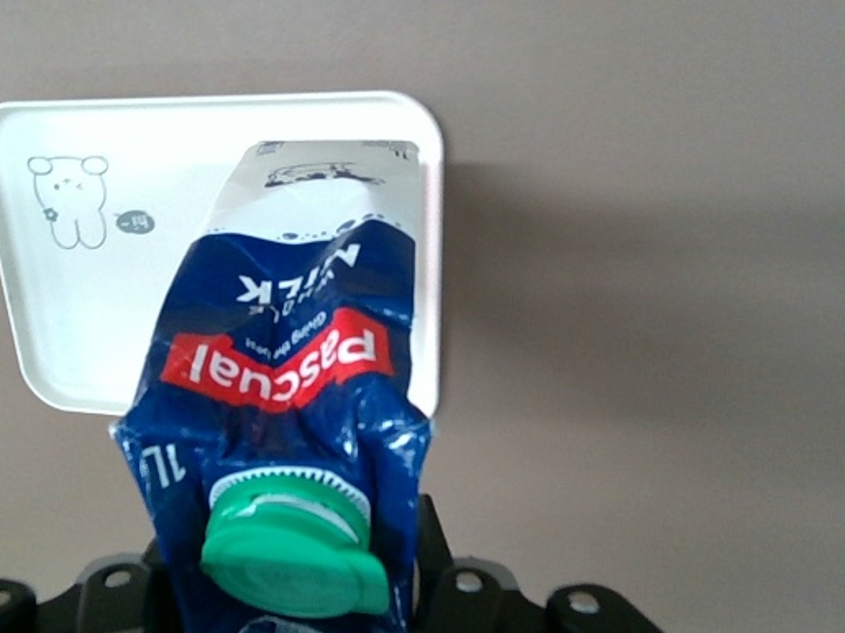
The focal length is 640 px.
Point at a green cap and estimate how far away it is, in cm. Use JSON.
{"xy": [286, 541], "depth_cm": 10.7}
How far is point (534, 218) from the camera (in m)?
0.371
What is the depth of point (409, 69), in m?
0.359
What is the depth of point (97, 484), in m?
0.506
